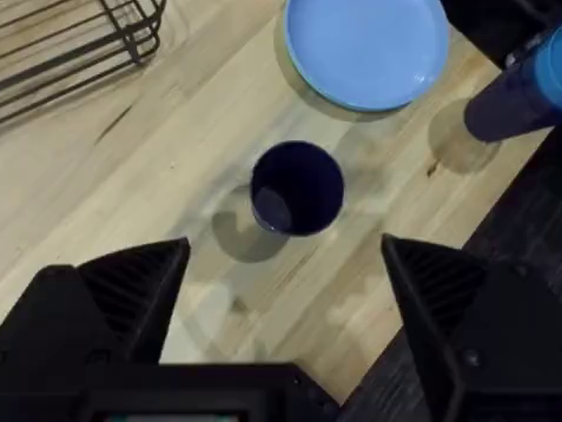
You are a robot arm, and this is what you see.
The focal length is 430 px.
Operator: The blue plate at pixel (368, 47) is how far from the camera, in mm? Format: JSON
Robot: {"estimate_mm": 459}
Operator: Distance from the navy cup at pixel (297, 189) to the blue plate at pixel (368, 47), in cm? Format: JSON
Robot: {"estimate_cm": 17.8}
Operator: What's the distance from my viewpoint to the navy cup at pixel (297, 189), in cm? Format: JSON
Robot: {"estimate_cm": 41.5}
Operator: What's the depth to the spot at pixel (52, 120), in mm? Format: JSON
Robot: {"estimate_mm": 410}
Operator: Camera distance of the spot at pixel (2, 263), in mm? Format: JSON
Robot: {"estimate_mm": 387}
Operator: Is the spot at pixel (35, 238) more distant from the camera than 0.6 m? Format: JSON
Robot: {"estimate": false}
